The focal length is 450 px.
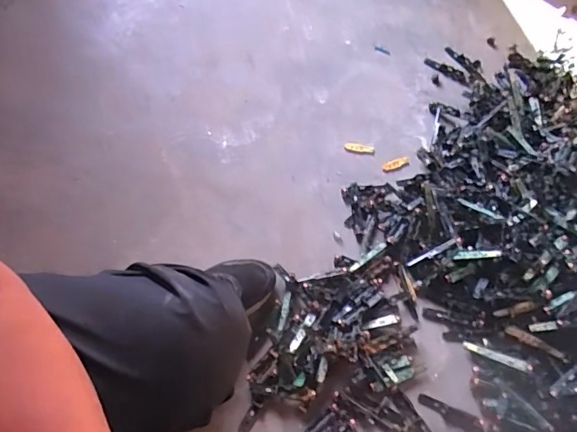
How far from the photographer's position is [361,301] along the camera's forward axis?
0.760 m

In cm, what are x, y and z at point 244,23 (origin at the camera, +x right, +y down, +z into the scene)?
(-10.2, -44.7, 106.3)

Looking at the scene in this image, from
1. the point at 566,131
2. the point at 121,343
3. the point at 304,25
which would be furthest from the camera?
the point at 304,25

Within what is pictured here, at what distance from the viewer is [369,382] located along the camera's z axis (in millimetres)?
719

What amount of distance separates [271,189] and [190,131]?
21.1 cm

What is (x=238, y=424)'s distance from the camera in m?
0.688

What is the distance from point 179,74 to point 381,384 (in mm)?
743

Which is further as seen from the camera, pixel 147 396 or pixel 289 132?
pixel 289 132

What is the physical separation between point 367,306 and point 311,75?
0.541 metres

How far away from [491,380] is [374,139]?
49.8 centimetres

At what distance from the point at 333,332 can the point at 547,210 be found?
1.367 ft

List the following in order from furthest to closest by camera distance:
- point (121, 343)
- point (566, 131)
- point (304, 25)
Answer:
point (304, 25)
point (566, 131)
point (121, 343)

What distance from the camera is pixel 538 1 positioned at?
1.102 meters

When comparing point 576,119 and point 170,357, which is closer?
point 170,357

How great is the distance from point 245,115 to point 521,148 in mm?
534

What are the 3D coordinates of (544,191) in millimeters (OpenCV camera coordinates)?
(440, -42, 783)

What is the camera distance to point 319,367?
701 mm

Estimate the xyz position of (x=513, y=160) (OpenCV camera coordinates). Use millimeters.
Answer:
(410, -101, 831)

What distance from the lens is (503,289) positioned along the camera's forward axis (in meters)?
0.750

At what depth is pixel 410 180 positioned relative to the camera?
34.69 inches

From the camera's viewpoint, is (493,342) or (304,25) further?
(304,25)

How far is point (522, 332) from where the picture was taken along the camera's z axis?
0.756m

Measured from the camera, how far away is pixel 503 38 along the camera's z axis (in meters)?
1.037
